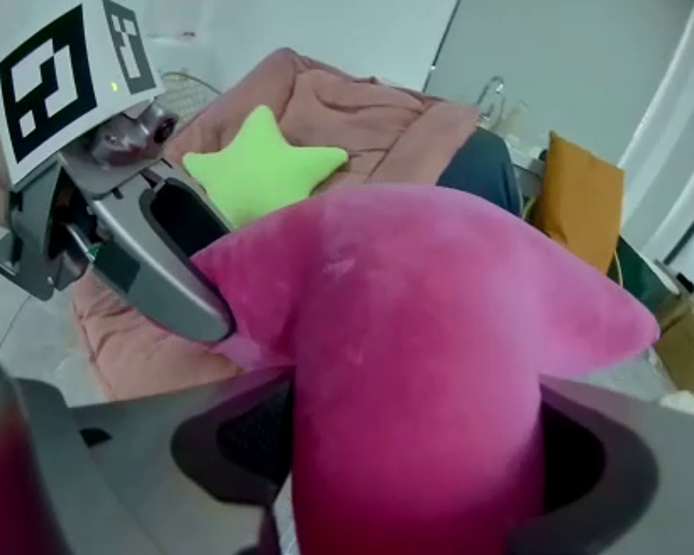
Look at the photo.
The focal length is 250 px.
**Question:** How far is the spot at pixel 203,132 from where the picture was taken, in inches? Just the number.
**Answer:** 22.1

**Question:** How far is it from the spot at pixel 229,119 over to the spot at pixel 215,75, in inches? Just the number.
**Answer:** 30.1

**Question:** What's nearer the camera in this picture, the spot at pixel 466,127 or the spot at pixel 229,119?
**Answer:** spot at pixel 466,127

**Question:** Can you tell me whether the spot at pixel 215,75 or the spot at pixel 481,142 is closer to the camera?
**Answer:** spot at pixel 481,142

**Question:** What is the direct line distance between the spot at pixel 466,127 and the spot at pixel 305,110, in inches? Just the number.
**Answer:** 15.6

